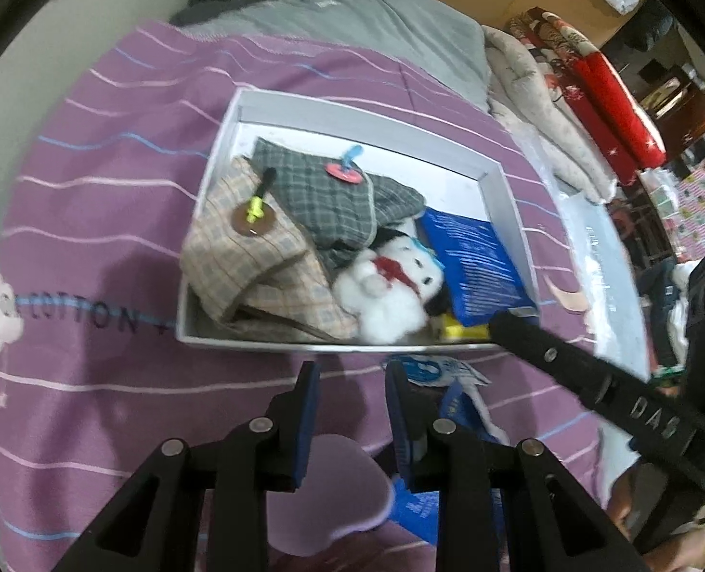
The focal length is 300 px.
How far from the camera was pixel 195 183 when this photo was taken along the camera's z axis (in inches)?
6.76

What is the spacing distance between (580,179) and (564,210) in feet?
1.54

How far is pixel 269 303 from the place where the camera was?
0.465ft

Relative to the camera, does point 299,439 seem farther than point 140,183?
No

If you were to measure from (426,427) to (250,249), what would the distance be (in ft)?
0.36

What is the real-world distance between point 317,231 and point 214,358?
0.300ft

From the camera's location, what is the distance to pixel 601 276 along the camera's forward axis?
453mm

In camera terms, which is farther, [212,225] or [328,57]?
[328,57]

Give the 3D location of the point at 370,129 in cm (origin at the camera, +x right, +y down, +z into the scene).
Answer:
(1.6, -13.9, 23.6)

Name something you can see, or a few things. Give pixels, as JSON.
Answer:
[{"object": "purple striped bedsheet", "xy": [89, 316]}]

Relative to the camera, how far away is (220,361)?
0.483 ft

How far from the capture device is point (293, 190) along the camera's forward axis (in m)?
0.17

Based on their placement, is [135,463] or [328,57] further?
[328,57]

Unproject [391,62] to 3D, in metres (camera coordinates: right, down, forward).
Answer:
(0.049, -0.279, 0.290)

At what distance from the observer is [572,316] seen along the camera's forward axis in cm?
27.3

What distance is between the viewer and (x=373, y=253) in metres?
0.17

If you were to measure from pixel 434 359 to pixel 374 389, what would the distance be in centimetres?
4.5

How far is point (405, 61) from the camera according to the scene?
30.9 centimetres
